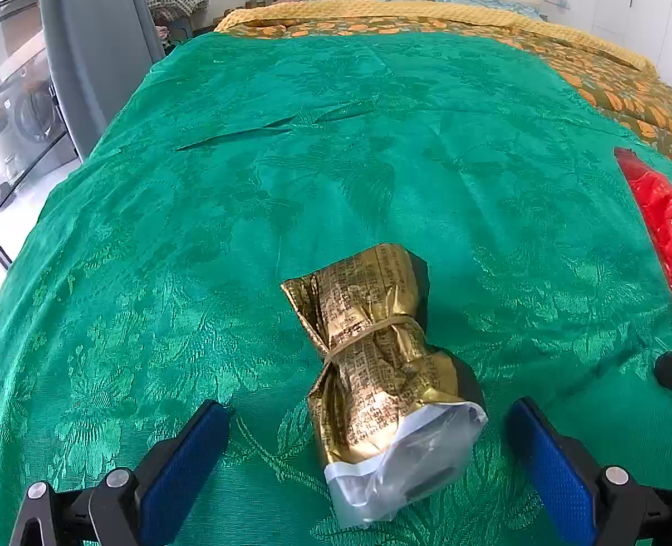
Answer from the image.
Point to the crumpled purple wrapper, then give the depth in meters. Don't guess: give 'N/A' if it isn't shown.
N/A
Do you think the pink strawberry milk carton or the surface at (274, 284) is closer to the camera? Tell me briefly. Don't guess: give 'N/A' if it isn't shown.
N/A
